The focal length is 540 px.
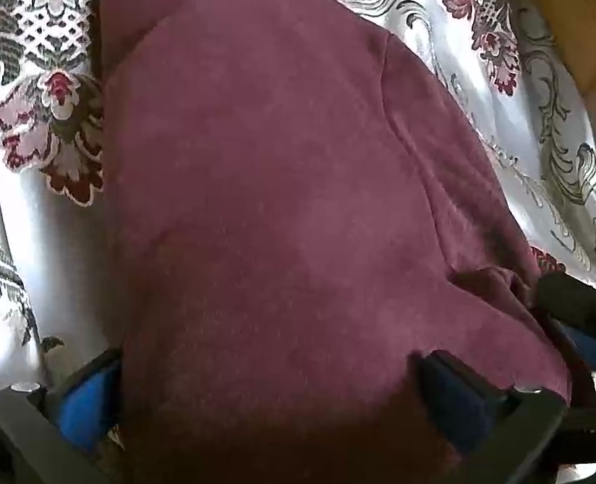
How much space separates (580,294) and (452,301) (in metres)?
0.079

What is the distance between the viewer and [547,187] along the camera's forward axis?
425mm

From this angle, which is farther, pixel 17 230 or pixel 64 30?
pixel 64 30

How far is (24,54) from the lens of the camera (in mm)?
183

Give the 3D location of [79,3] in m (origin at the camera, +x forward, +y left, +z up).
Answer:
(0.199, 0.092, 0.100)

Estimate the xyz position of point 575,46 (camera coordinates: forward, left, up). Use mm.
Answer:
(483, -290, 200)

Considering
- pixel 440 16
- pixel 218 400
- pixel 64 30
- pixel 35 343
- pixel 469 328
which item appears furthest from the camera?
pixel 440 16

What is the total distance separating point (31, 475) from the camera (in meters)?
0.068

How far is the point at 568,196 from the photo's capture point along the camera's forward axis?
422mm

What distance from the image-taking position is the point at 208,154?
153mm

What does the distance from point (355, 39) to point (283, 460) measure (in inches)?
7.84

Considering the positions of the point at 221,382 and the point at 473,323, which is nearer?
the point at 221,382

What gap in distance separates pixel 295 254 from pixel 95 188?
0.291 ft

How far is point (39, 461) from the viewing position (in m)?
0.070

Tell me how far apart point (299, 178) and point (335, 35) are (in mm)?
115

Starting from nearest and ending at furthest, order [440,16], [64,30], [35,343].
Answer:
[35,343], [64,30], [440,16]

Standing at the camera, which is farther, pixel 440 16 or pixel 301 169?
pixel 440 16

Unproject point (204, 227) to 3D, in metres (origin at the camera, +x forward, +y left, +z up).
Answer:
(0.144, 0.025, 0.004)

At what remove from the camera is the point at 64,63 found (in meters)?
0.193

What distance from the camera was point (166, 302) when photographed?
0.447ft

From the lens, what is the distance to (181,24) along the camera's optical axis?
6.84 inches

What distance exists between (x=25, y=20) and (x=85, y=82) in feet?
0.122

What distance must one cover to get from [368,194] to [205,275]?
6.3 centimetres
